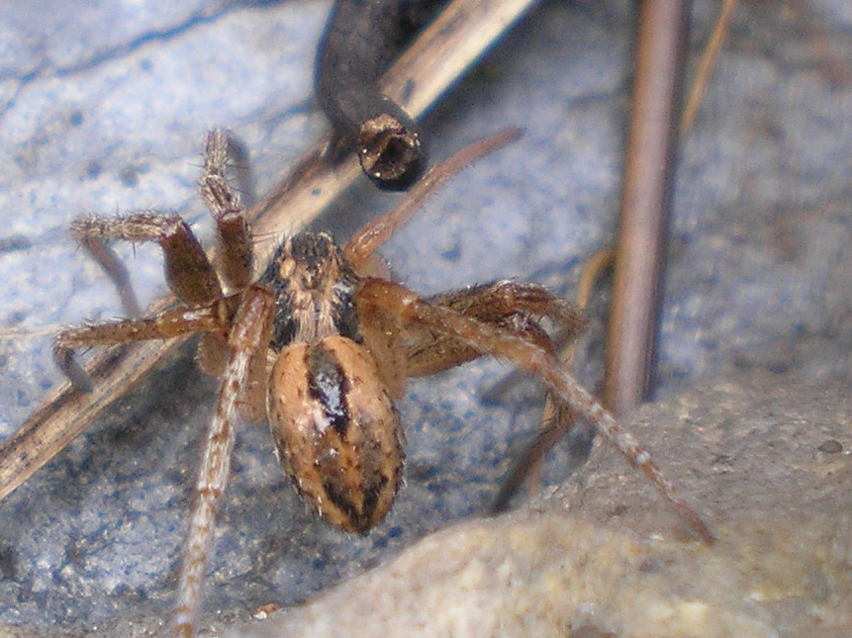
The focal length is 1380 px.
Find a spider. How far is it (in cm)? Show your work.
Pixel: (322, 357)
Edge pixels: (59, 337), (653, 461)
Size in pixels = √((653 − 59)² + (461 − 337)²) = 607 px
Real size ≈ 1.5 cm
Distance from the camera = focal length × real size ÷ size in pixels = 1380 × 1.5 ÷ 607 = 3.4 cm
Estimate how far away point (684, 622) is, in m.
0.03
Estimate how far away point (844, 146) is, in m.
0.04
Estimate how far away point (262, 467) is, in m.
0.04
